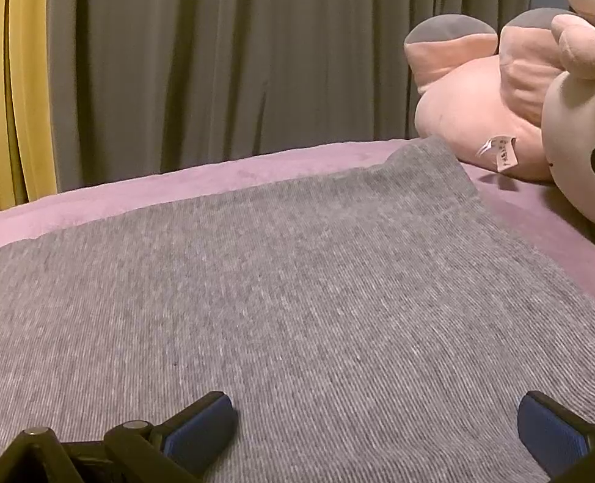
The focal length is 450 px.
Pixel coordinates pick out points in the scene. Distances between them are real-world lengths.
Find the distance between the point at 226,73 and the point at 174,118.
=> 184 mm
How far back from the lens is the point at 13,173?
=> 1051 mm
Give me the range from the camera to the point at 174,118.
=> 1179 mm
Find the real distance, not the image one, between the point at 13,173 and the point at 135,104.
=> 382 mm
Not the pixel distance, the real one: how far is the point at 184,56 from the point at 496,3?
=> 986 mm
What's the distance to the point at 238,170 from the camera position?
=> 444 mm
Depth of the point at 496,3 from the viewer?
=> 1256 mm
